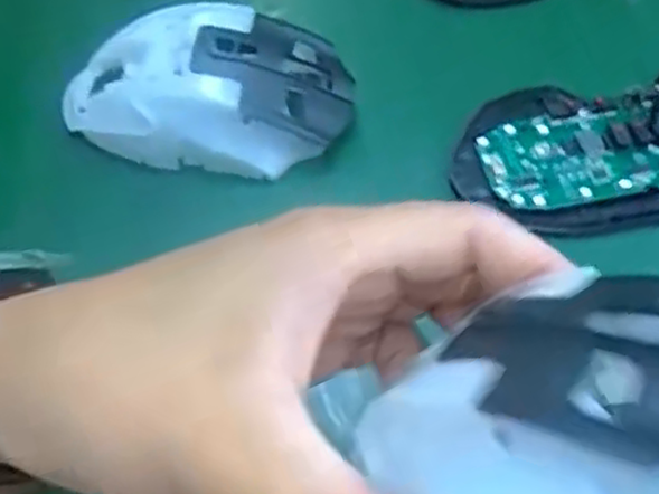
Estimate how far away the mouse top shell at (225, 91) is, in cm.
33.9
